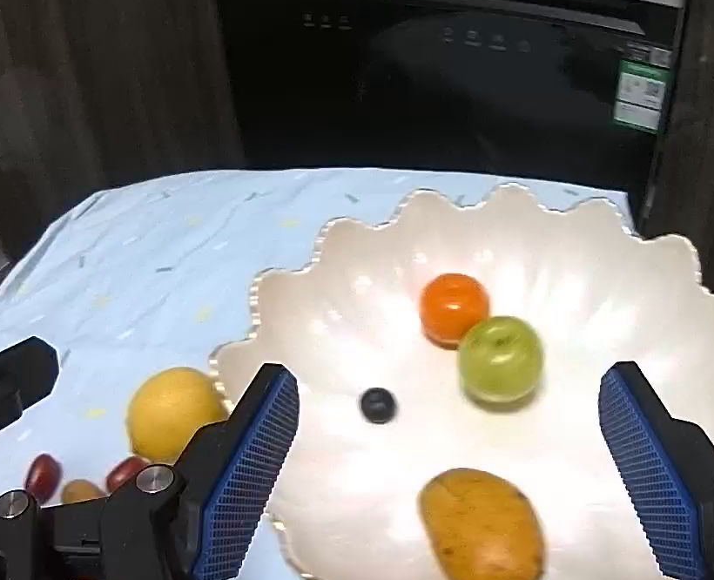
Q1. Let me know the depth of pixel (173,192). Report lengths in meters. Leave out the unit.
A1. 0.513

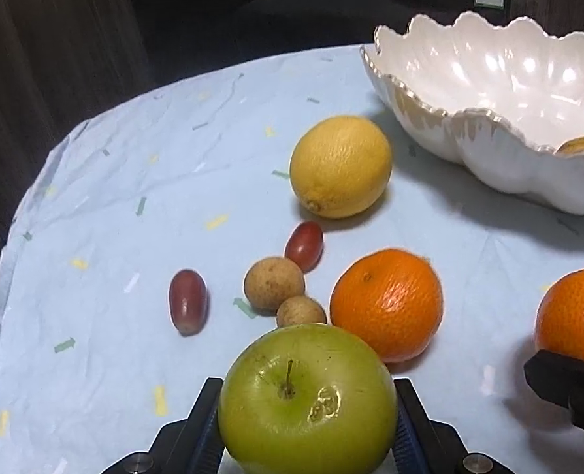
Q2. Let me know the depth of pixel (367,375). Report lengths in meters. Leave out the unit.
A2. 0.092

